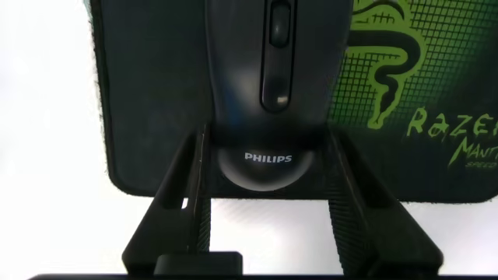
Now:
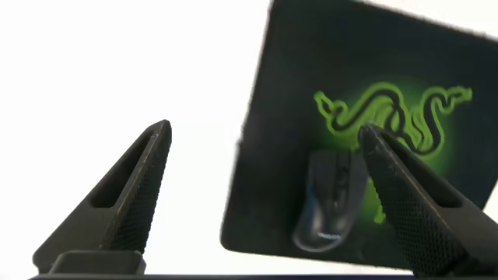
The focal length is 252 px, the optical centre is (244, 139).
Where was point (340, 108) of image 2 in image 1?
out of view
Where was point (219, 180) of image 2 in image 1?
[74, 76]
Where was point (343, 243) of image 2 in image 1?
[318, 170]
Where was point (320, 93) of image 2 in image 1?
out of view
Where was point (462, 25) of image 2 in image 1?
out of view
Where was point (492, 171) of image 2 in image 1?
out of view
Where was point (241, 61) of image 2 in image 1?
out of view
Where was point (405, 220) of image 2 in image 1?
on the gripper
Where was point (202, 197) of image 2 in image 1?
[56, 110]
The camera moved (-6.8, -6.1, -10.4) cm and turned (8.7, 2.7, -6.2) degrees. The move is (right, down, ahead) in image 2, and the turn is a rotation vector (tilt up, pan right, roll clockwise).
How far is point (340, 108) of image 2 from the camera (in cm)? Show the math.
Match in image 1: out of view, so can't triangulate
Depth ≈ 22.8 cm
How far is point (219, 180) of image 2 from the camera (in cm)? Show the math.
Match in image 1: (74, 76)
Lens distortion: small
Corrected for the turn = (74, 76) rotated by (-8.7, -2.7, 6.2) degrees = (68, 96)
Parallax in x = 68 − 219 = -151 px
Pixels from centre = 68 − 244 = -176 px
Depth = (focal length × move right − pixels from centre × move ahead) ÷ parallax = (252 × (-6.8) − (-176) × (-10.4)) ÷ (-151) = (-1713.6 − 1830.4) ÷ (-151) = -3544 ÷ (-151) = 23.5 cm
